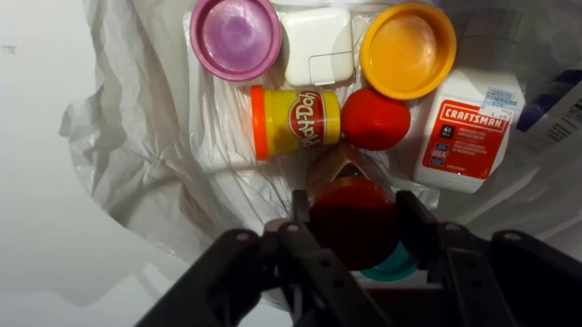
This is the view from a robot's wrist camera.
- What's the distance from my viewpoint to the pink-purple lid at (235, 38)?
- Roughly 0.186 m from the viewpoint.
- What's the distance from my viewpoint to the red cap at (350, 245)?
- Roughly 0.159 m from the viewpoint.
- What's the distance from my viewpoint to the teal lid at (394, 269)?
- Roughly 0.213 m from the viewpoint.
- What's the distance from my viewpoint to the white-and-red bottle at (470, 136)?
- Roughly 0.213 m from the viewpoint.
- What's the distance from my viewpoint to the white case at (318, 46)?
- Roughly 0.207 m from the viewpoint.
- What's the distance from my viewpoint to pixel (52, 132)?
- Roughly 0.266 m from the viewpoint.
